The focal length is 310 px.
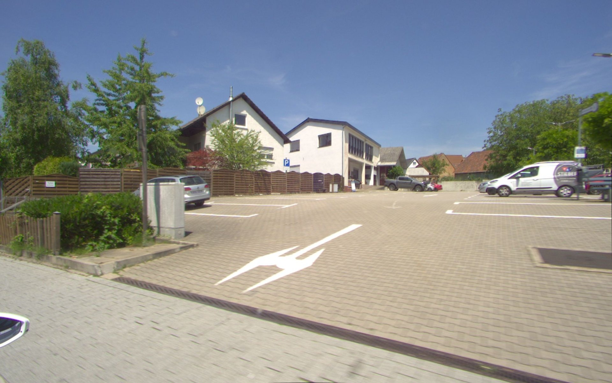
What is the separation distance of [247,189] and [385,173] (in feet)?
103

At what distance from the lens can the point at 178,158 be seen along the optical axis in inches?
998

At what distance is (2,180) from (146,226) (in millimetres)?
11211

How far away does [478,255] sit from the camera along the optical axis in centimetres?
534

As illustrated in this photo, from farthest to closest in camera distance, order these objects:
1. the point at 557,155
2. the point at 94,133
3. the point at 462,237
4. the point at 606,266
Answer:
the point at 94,133 > the point at 557,155 > the point at 462,237 > the point at 606,266

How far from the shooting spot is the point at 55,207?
22.2 feet

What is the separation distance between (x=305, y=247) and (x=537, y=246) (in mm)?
4313

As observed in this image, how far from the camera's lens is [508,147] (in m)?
55.9

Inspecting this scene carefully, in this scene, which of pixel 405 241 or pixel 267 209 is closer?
pixel 405 241

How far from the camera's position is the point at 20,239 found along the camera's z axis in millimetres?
7392

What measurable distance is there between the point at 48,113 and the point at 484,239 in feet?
78.0

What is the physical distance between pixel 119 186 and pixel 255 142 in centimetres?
1105

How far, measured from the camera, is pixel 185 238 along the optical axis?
26.0 ft

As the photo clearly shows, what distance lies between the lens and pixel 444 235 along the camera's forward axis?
687 cm

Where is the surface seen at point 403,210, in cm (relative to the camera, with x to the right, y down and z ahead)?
(319, 42, 1029)

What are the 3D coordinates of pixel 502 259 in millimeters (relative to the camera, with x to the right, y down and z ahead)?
(3215, 970, 5130)

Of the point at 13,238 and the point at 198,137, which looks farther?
the point at 198,137

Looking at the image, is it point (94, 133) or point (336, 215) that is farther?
point (94, 133)

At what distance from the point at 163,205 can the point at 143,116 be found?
215cm

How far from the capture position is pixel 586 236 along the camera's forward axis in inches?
249

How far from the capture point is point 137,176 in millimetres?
16717

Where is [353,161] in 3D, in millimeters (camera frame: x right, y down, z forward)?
(6316, -4689, 42404)

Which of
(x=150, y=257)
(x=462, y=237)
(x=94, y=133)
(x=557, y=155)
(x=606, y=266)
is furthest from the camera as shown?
(x=94, y=133)
